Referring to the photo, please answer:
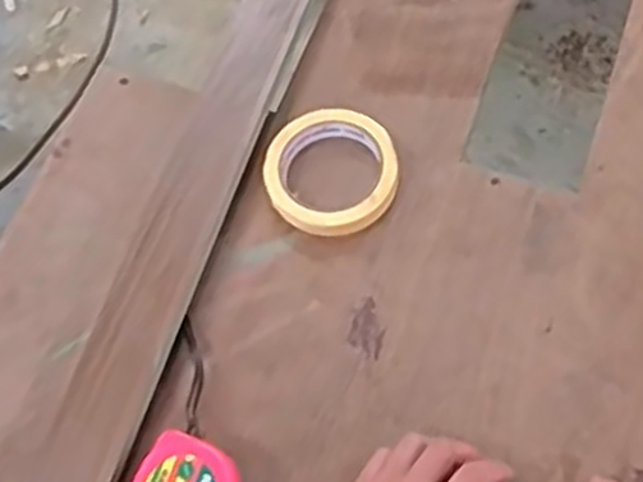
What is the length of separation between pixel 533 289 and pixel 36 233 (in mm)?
380

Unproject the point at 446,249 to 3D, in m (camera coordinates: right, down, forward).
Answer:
(0.097, 0.007, 0.696)

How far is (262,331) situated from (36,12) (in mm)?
1395

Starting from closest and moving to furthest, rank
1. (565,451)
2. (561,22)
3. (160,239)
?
(565,451)
(160,239)
(561,22)

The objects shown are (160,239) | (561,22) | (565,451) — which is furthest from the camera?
(561,22)

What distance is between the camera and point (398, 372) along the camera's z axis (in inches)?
26.17

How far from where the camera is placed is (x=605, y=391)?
63.6cm

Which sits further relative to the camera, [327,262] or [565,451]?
[327,262]

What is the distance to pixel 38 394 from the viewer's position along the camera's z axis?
2.223 ft

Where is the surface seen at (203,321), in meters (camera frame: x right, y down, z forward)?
(-0.086, 0.060, 0.700)

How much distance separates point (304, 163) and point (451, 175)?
0.12 meters

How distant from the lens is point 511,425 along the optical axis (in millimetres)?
637

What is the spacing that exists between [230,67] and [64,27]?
1241 millimetres

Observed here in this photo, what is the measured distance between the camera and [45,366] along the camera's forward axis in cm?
68.4

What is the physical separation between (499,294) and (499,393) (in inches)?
2.94

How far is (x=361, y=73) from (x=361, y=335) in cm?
22.9

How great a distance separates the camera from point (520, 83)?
173.1 cm

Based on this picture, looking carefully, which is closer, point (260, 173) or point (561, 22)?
point (260, 173)

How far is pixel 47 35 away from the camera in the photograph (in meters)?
1.87

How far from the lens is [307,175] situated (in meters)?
0.73

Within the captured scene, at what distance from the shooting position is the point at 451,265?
69.1 cm

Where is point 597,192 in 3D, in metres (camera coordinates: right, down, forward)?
(0.218, -0.038, 0.698)
